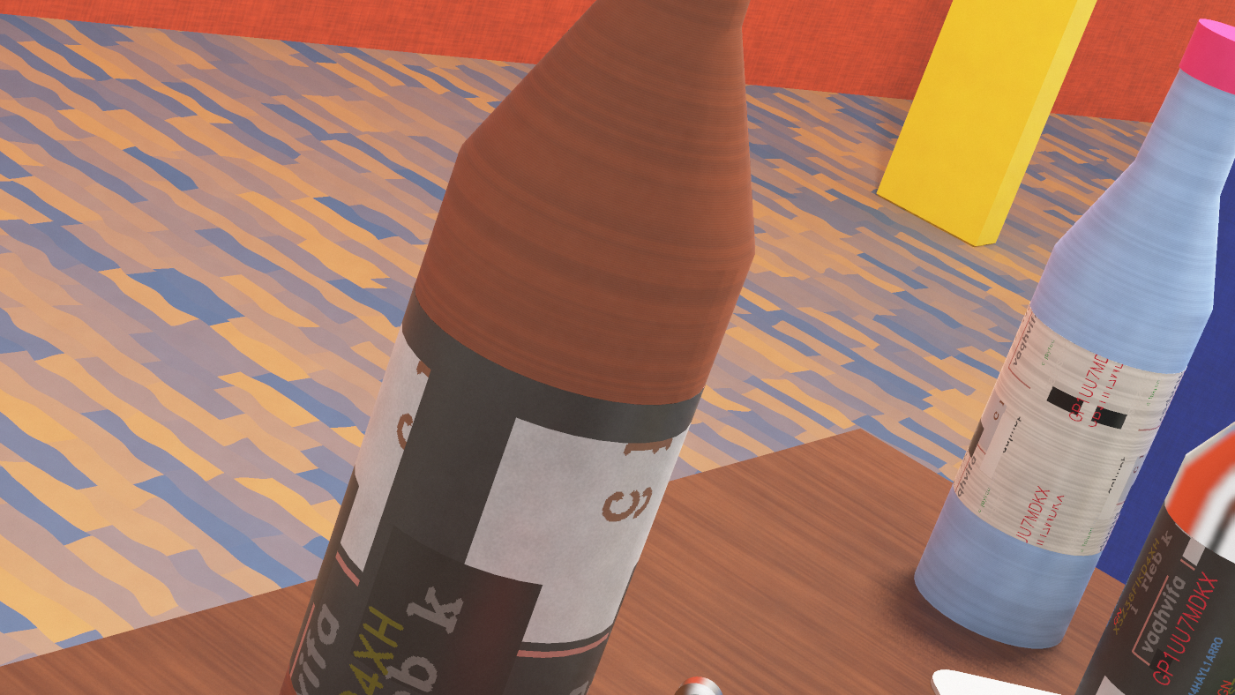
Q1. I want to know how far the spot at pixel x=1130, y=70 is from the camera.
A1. 523 cm

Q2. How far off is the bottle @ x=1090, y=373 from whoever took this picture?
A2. 88 cm

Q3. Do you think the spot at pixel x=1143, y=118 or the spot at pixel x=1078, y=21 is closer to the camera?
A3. the spot at pixel x=1078, y=21

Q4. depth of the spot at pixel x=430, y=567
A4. 61 cm

